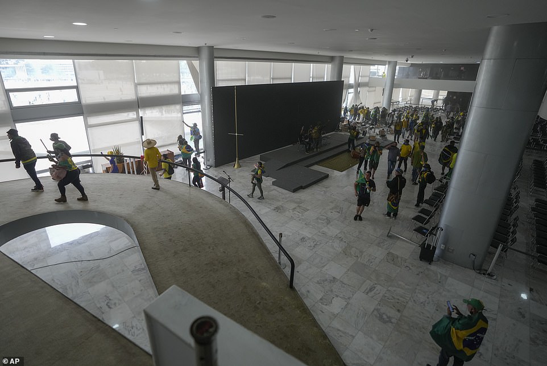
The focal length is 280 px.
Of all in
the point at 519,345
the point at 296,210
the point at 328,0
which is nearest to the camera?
the point at 328,0

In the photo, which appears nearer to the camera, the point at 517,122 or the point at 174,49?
the point at 517,122

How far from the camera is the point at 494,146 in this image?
18.4 ft

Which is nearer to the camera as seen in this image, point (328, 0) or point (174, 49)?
point (328, 0)

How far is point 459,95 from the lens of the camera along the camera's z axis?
2831 centimetres

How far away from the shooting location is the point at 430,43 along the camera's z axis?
912 centimetres

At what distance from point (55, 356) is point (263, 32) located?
7136mm

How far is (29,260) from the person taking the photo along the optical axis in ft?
21.5

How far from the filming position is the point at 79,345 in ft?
9.76

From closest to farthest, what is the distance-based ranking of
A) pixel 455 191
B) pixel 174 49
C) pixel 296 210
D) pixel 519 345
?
1. pixel 519 345
2. pixel 455 191
3. pixel 296 210
4. pixel 174 49

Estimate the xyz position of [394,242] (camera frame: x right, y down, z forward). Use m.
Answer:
(3.14, 1.53, 7.39)

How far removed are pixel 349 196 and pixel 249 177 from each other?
13.2ft

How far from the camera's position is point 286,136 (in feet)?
50.1

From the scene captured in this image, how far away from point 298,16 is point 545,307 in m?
7.06

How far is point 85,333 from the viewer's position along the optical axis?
310cm

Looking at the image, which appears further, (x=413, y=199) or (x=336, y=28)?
(x=413, y=199)

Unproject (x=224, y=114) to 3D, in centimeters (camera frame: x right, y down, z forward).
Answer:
(-207, -293, 1214)

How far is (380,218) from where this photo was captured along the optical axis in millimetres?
8562

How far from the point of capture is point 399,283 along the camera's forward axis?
19.4 feet

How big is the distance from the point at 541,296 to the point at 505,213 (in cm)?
274

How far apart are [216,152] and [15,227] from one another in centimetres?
786

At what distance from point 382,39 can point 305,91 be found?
7.57 metres

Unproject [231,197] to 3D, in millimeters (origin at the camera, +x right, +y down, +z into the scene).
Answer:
(-1440, 490, 9812)
